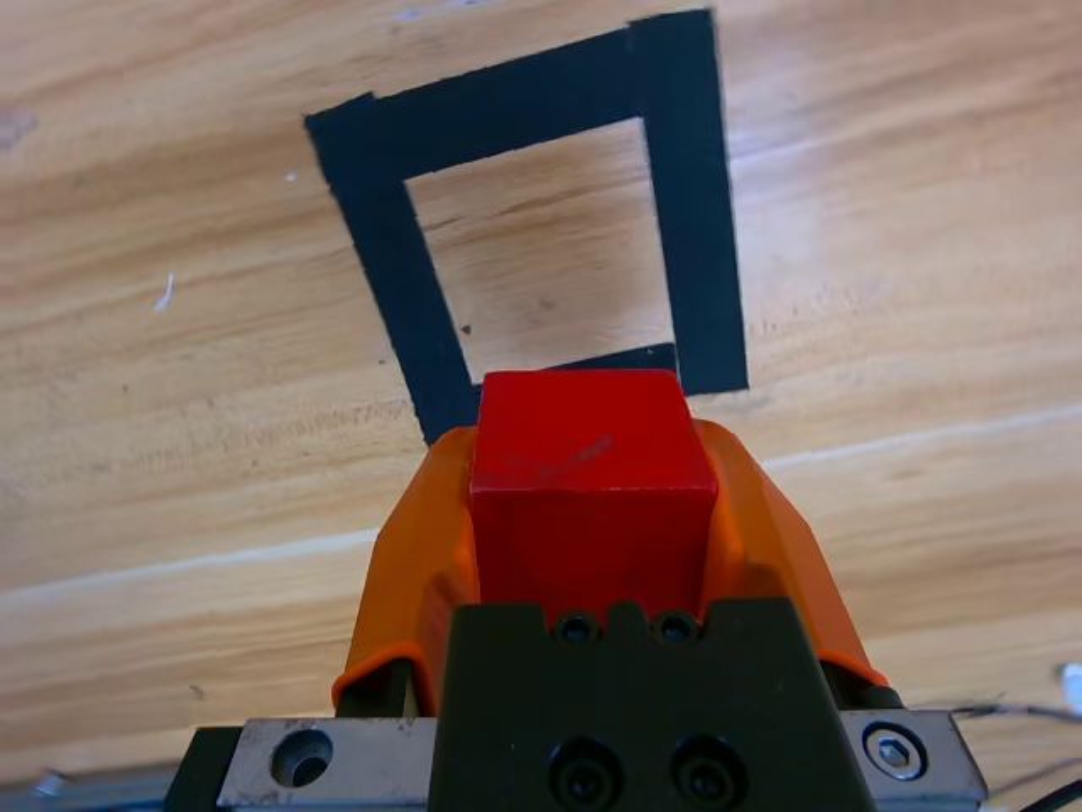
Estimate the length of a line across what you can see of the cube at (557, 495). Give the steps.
Actual size ≈ 3.9 cm
Endpoints: (470, 495), (717, 495)
Size in pixels = 717 − 470 = 247 px
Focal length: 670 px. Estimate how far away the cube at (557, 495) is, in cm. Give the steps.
Depth = focal length × actual size / size in pixels = 670 × 3.9 / 247 = 10.6 cm
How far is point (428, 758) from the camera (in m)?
0.07
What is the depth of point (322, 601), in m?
0.25
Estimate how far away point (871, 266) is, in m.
0.18
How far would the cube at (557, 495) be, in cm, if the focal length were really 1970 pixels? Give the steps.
Depth = focal length × actual size / size in pixels = 1970 × 3.9 / 247 = 31.1 cm
